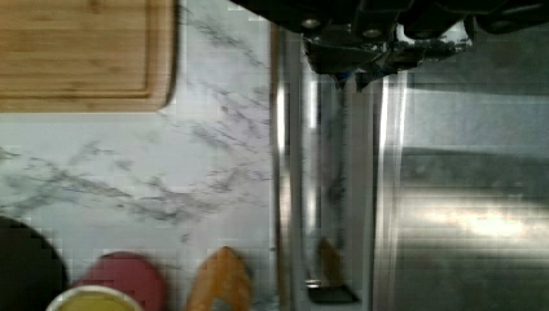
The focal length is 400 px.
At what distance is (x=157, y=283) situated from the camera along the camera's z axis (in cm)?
46.7

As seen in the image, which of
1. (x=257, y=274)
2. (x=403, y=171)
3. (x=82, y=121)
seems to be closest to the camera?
(x=403, y=171)

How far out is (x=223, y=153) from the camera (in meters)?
0.454

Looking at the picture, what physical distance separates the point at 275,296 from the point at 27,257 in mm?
290

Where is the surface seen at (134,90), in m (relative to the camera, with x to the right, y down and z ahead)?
(-0.153, -0.064, 0.417)

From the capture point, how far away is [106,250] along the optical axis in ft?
1.580

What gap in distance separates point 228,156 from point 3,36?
0.258 m

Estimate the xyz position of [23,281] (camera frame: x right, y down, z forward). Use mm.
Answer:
(-283, 144, 440)

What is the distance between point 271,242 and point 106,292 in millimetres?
183

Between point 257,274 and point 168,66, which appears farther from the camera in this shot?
point 257,274

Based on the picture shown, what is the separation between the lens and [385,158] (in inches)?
9.90

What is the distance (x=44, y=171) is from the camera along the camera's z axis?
1.501 feet

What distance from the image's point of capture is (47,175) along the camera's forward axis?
0.459 meters

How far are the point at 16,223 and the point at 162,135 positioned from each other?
0.206m

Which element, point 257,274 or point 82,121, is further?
point 257,274

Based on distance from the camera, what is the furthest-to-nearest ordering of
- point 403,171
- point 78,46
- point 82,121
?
point 82,121, point 78,46, point 403,171

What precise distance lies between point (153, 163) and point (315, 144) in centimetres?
18.9

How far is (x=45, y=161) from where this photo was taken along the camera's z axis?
45.4cm

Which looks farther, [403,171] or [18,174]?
[18,174]

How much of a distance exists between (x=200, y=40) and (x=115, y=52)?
8.5 centimetres

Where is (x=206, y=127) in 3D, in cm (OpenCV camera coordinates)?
(-8.3, -2.7, 44.7)

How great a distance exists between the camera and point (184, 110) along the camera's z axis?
442 mm

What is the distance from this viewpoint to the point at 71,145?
450 millimetres
